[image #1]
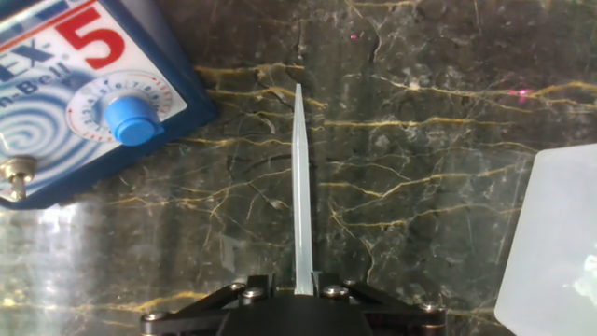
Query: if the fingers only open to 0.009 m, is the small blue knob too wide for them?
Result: Yes
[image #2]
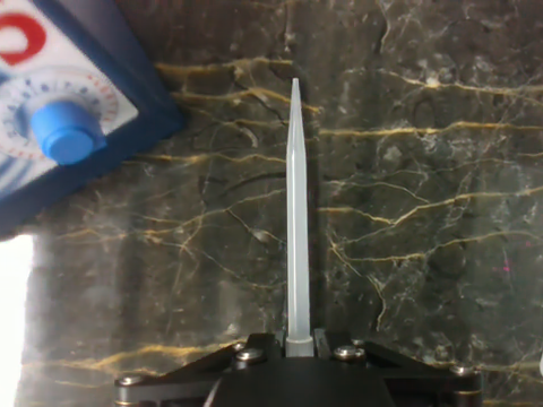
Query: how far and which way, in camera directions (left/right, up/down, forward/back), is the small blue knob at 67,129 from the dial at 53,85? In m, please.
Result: 0.005 right, then 0.016 down, then 0.001 back
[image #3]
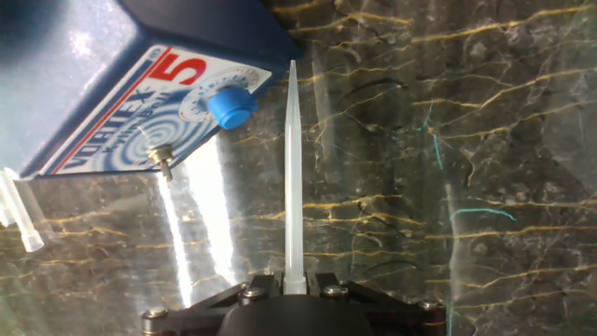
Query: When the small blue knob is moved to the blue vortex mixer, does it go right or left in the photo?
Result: left
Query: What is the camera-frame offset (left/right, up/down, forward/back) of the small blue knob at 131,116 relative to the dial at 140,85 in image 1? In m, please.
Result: 0.001 left, then 0.016 down, then 0.007 back
